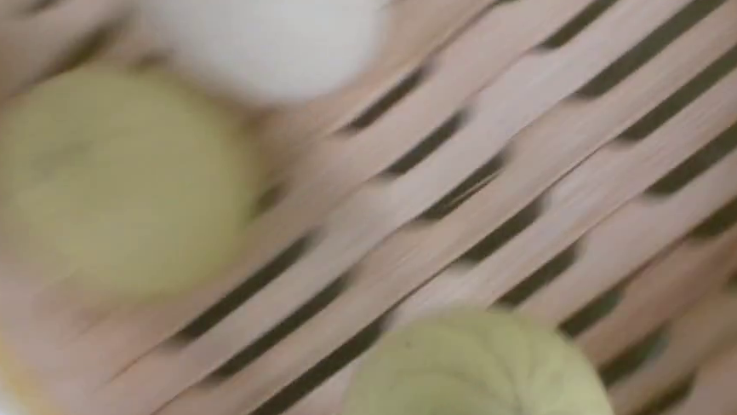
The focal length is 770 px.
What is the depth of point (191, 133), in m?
0.20
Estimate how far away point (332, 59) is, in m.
0.19
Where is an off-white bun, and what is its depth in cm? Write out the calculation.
Pixel: (275, 44)
Endpoints: (170, 47), (378, 47)
Apparent size = 378 − 170 = 208 px
Physical size ≈ 5.2 cm
Depth = focal length × physical size / apparent size = 770 × 5.2 / 208 = 19.2 cm
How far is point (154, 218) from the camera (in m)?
0.20
